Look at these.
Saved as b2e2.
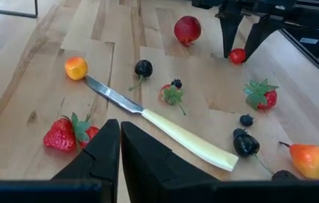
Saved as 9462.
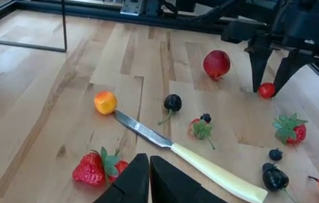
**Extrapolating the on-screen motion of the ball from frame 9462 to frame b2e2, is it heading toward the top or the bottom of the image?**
the top

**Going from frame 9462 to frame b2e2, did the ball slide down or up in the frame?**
up

